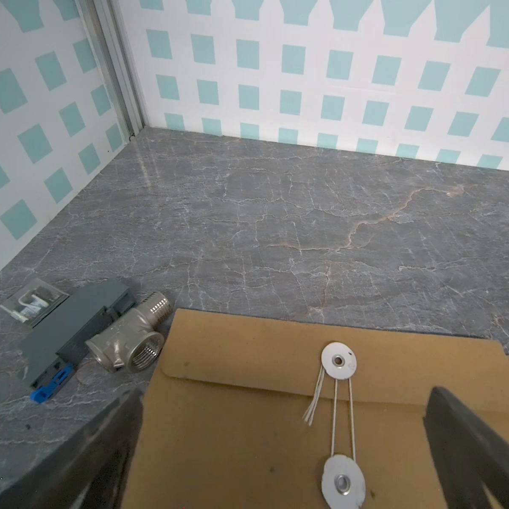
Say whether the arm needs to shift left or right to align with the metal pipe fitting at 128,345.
Left
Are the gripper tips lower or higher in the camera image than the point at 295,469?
Higher
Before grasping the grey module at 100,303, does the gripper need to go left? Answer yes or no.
Yes
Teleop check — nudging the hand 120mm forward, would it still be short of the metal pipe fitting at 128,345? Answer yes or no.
No
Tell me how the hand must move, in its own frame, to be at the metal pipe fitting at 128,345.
95mm left, 41mm down and 68mm forward
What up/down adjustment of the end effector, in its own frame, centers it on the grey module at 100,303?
32mm down
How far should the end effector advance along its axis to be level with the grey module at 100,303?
95mm
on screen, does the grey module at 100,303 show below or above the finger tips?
Above
